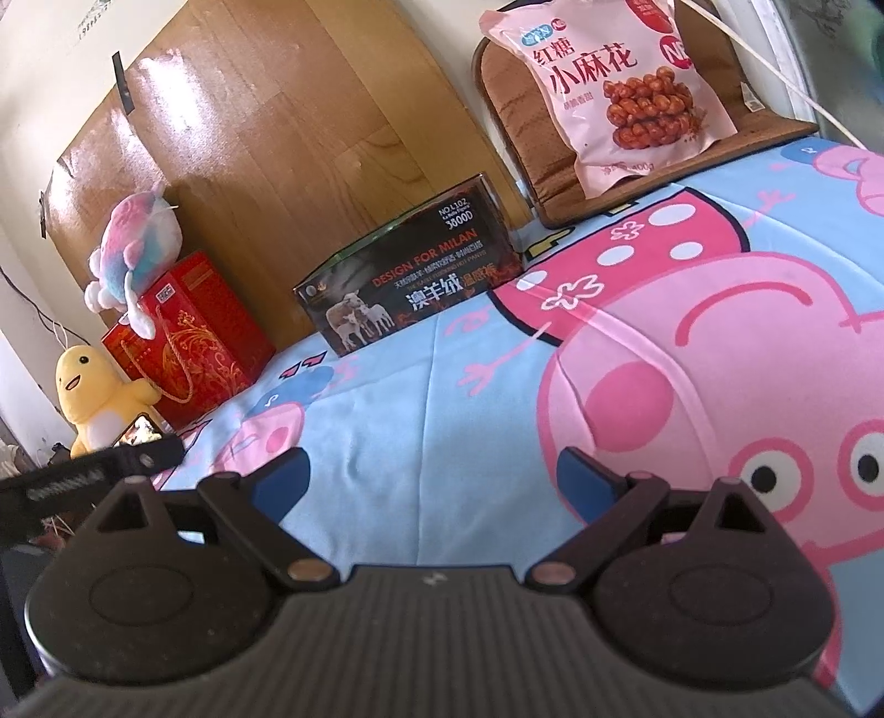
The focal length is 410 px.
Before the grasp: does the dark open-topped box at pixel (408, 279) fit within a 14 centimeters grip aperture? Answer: Yes
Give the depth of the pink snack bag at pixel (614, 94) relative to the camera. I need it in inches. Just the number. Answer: 12.3
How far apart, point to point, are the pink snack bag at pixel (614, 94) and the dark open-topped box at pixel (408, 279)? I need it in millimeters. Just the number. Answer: 273
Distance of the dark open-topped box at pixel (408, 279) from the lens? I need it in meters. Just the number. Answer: 0.341
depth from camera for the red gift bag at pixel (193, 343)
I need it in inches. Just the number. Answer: 18.9
